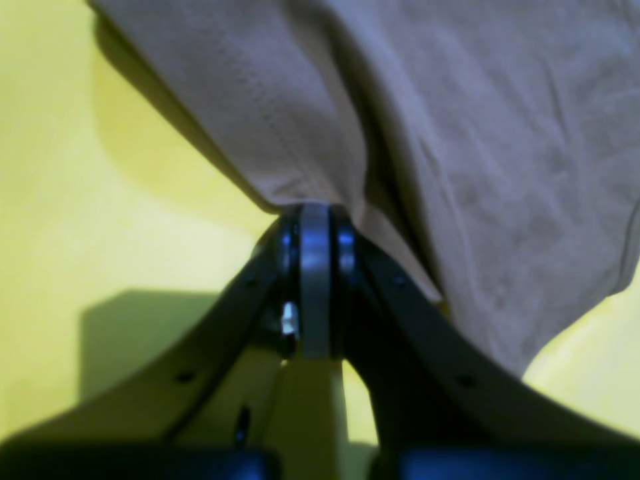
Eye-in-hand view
> how far away is pixel column 323, row 337 from the camera in this shot
Answer in cm. Round it. Format: JSON
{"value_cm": 10}
> Can you estimate how far pixel column 32, row 61 is from pixel column 567, row 391? Answer in cm. Round it. Format: JSON
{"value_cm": 23}
> What's the 3D distance pixel column 323, row 337 to pixel column 636, row 257? Answer in cm. Round it. Format: JSON
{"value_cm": 19}
> Straight-line distance, pixel column 69, row 300 to pixel column 495, row 421? Answer in cm. Round it. Format: JSON
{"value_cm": 10}
> which is nearer, pixel column 32, row 61 or pixel column 636, row 257
Format: JSON
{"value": "pixel column 32, row 61"}
